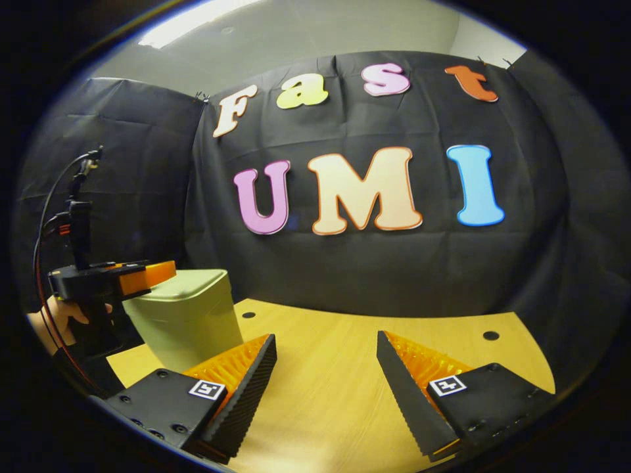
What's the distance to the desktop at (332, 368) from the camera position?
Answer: around 407 mm
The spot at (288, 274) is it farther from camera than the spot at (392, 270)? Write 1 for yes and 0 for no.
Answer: 1
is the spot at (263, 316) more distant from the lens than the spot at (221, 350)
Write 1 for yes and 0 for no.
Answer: 1
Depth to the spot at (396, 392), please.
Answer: around 82 mm
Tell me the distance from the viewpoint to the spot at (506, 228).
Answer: around 462 mm
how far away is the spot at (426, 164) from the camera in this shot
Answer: around 566 mm
